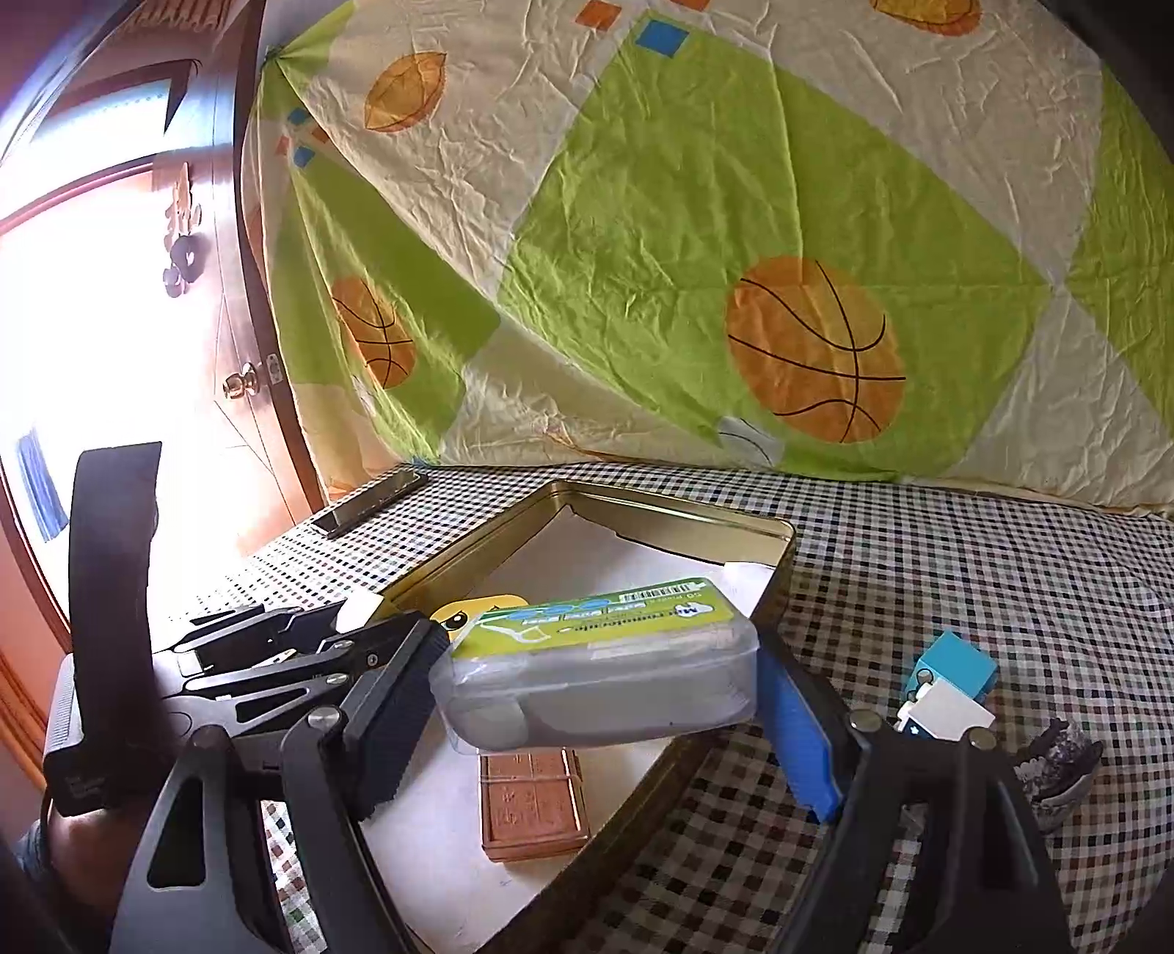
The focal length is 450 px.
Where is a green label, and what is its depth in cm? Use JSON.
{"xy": [682, 604], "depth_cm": 11.3}
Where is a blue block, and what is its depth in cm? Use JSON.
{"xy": [952, 657], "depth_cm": 15.7}
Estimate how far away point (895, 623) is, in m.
0.225
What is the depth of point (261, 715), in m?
0.095
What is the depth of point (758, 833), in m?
0.140
